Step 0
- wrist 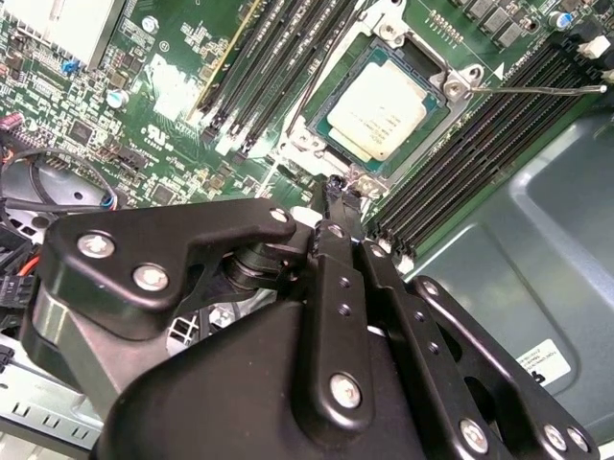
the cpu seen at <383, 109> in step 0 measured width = 5 centimeters
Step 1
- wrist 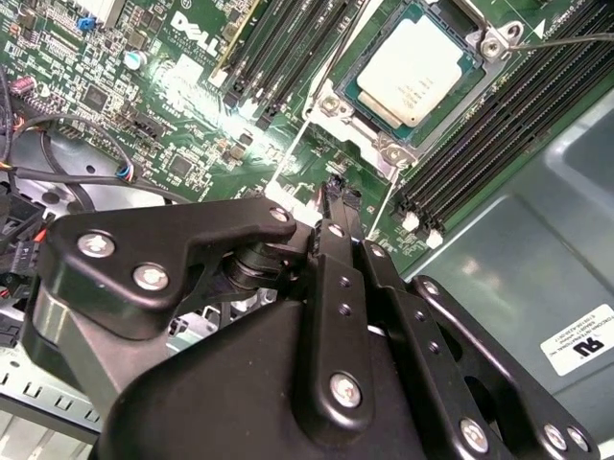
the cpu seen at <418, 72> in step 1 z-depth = 19 centimeters
